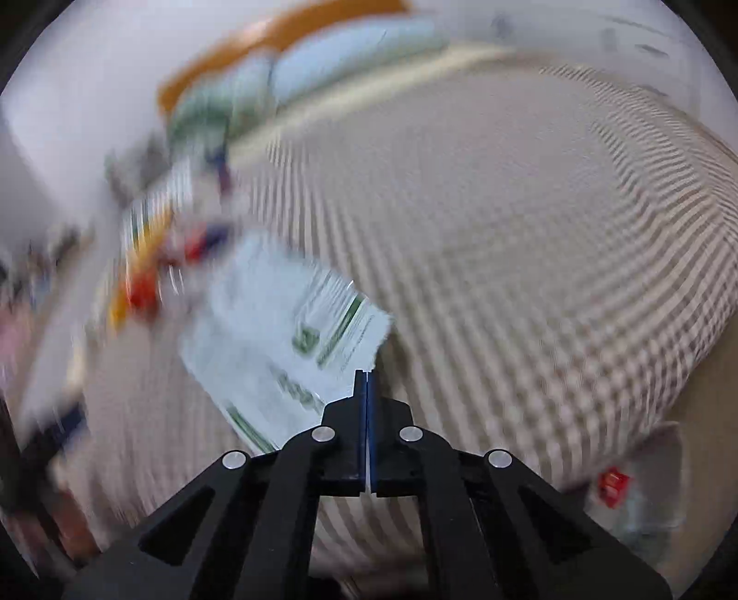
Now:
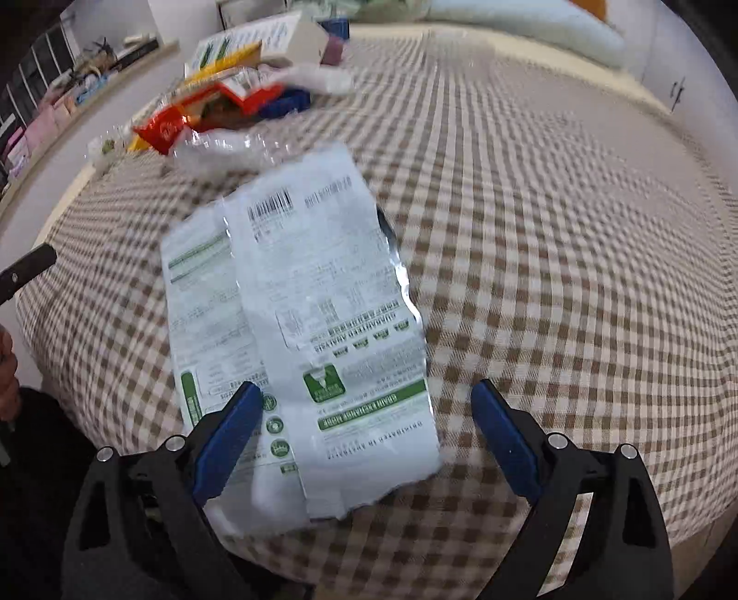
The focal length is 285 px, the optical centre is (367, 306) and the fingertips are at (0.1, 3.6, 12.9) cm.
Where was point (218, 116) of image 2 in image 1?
[169, 265]
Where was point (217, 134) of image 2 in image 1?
[178, 273]
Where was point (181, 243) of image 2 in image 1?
[194, 345]
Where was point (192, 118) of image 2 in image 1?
[153, 273]
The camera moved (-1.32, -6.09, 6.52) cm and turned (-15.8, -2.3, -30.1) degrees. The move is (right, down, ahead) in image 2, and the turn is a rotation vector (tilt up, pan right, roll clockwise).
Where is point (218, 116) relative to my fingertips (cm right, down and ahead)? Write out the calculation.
Same point in image 1: (169, 265)
Lens distortion: too large to triangulate
Depth: about 18.7 cm
Right of the camera: about -13.4 cm
Down from the camera: about -17.1 cm
From the fingertips = (right, down, depth) - fingertips = (-13.4, -17.1, 18.7) - (0.1, 3.6, 12.9) = (-13.5, -20.7, 5.8) cm
If I closed now, would that point be between the fingertips? no
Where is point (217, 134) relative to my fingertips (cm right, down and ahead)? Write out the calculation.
Same point in image 1: (178, 273)
Lens distortion: too large to triangulate
Depth: about 13.8 cm
Right of the camera: about -9.6 cm
Down from the camera: about -10.9 cm
From the fingertips = (right, down, depth) - fingertips = (-9.6, -10.9, 13.8) - (0.1, 3.6, 12.9) = (-9.7, -14.5, 0.9) cm
If I closed now, would that point be between the fingertips? no
